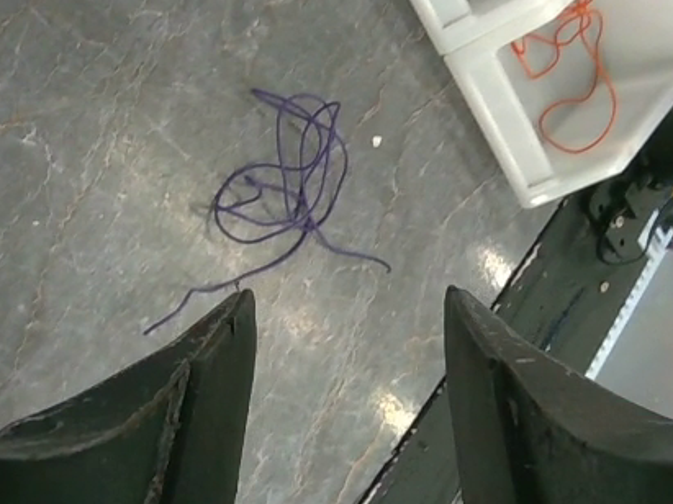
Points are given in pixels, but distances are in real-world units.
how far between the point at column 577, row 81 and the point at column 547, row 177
It's about 11.8 centimetres.
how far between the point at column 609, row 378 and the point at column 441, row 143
It's about 25.9 centimetres.
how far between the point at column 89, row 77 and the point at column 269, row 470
It's about 23.3 centimetres.
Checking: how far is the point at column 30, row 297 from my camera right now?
Looks like 30.2 centimetres.
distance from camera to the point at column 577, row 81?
Maybe 48.7 centimetres.
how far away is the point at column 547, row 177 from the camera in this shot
About 41.9 centimetres.
